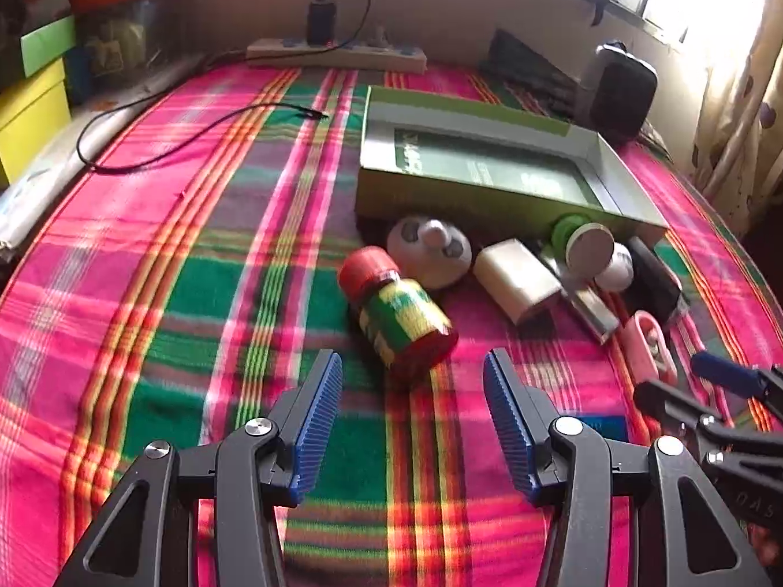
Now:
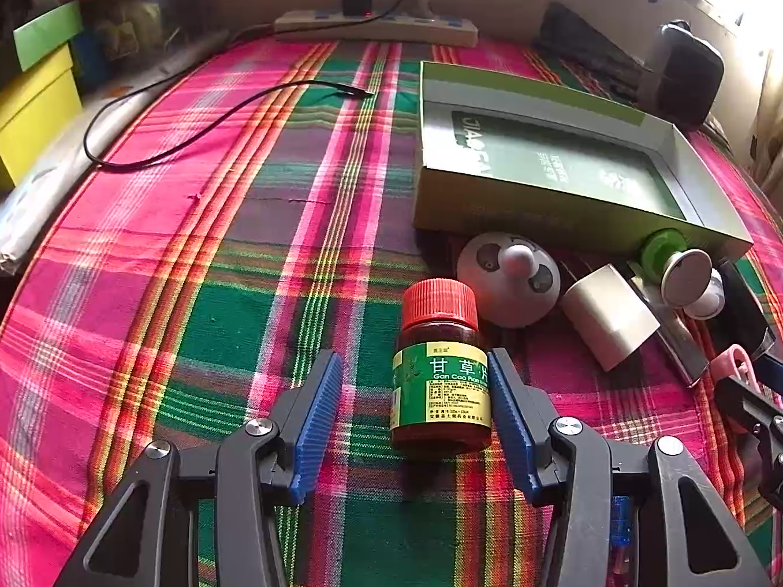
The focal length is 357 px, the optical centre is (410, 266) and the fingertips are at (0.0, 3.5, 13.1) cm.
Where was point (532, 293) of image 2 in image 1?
[445, 259]
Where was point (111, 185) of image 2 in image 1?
[104, 184]
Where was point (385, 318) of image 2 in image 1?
[330, 280]
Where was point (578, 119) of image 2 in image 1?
[508, 133]
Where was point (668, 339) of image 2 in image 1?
[578, 304]
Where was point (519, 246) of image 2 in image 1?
[434, 222]
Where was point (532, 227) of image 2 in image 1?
[455, 214]
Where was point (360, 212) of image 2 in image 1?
[313, 205]
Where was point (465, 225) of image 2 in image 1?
[399, 214]
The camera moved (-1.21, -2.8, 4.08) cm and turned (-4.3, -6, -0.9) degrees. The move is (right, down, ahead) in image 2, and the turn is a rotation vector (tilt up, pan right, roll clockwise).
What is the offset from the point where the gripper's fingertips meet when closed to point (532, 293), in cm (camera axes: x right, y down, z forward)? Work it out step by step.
Same point in image 1: (445, 259)
Lens distortion: small
With the camera's turn undone = (445, 259) rotated by (4.3, 6, 0.9) degrees = (484, 233)
Parallax in y = 233 - 293 = -60 px
Pixels from centre = 233 - 266 = -33 px
Depth = (focal length * move down - pixels from centre * move ahead) / parallax = (357 * (-2.8) - (-33) * 4.08) / (-60) = (-999.6 - (-134.64)) / (-60) = -864.96 / (-60) = 14.4 cm
Right of the camera: about 5.1 cm
Down from the camera: about 1.2 cm
From the fingertips = (right, down, depth) - fingertips = (5.1, 1.2, 14.4) - (0.0, 3.5, 13.1) = (5.1, -2.3, 1.3) cm
Between the fingers? no
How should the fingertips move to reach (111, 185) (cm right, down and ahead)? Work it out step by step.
Same point in image 1: (104, 184)
Lens distortion: too large to triangulate
Depth by eye: about 17.7 cm
Right of the camera: about -20.7 cm
Down from the camera: about -5.6 cm
From the fingertips = (right, down, depth) - fingertips = (-20.7, -5.6, 17.7) - (0.0, 3.5, 13.1) = (-20.7, -9.1, 4.6) cm
Between the fingers? no
